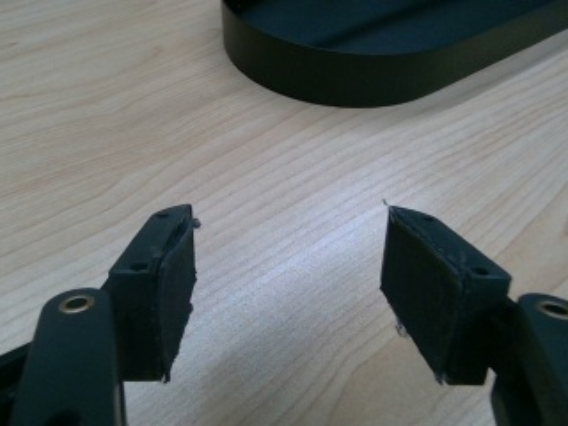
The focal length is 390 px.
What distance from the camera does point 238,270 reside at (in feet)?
0.472

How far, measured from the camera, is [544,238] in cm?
16.2

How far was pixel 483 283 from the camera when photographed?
0.233 ft

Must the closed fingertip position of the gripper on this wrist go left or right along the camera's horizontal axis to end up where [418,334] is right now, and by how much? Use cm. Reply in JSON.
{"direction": "right", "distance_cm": 2.9}

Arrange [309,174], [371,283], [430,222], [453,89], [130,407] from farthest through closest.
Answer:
[453,89]
[309,174]
[371,283]
[130,407]
[430,222]

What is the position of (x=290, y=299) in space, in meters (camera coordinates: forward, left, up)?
(0.138, -0.002, -0.031)

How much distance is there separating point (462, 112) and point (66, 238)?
20.1 centimetres

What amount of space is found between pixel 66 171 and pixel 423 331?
0.161m

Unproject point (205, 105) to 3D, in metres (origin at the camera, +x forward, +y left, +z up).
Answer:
(0.203, 0.042, 0.057)

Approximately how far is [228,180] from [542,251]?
0.130 m

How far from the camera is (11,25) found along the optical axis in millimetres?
246

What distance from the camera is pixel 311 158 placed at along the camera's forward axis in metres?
0.183

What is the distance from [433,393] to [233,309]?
0.069 metres

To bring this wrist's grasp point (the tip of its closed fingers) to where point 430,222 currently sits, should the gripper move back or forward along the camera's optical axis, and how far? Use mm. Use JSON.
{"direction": "back", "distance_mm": 22}

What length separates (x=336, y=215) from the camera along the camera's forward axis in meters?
0.163

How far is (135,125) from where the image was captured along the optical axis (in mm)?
190

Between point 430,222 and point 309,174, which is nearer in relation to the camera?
point 430,222

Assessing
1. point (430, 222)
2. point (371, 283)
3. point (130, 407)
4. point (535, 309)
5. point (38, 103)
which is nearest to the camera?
point (535, 309)

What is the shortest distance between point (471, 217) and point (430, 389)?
7.6 centimetres

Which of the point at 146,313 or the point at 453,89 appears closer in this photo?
the point at 146,313

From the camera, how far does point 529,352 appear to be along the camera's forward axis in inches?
2.46

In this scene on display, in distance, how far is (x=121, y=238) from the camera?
5.86 inches

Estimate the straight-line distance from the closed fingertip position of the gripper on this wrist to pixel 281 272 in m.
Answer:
0.034

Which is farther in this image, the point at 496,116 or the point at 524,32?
the point at 524,32

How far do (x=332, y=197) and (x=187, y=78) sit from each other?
11.4 cm

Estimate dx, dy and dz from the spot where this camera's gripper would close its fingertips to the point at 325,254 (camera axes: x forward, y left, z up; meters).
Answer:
(0.037, -0.016, -0.009)

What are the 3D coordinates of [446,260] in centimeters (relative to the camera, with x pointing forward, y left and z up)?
(7.7, -3.1, -0.9)
